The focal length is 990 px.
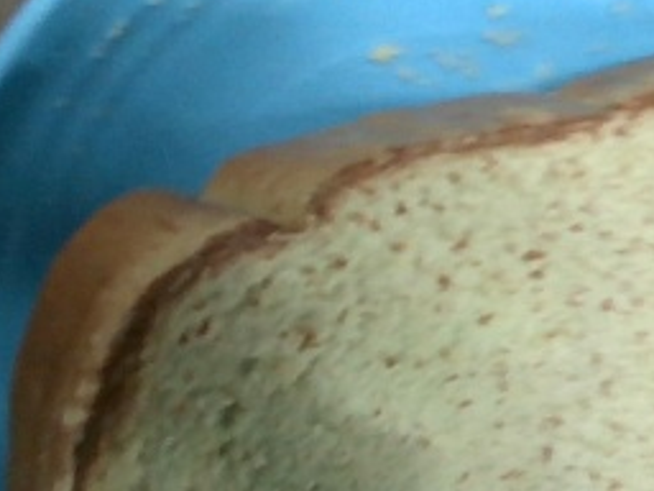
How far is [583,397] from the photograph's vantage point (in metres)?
0.17

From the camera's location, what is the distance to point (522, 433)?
0.17 meters

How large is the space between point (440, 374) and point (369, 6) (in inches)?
2.70

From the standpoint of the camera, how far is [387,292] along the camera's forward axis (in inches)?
5.56

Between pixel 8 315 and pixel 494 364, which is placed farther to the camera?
pixel 8 315

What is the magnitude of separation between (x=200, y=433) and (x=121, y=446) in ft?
0.04

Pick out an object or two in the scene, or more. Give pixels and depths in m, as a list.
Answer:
- slice [399, 453]: 0.153 m

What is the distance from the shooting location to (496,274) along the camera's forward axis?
0.495ft

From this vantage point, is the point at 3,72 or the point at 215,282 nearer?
the point at 215,282

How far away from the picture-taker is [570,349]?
16.5 cm

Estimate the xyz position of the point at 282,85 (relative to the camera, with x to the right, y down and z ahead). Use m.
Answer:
(-0.008, -0.029, 0.181)

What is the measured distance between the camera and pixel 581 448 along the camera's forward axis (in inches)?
6.85

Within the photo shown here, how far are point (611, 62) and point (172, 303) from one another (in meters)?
0.11

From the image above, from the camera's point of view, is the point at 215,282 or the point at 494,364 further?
the point at 494,364

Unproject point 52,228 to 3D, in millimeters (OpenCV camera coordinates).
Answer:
(-48, -3, 178)

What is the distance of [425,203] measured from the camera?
0.14 metres

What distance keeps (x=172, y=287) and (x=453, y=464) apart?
62 millimetres

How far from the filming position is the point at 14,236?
175 mm
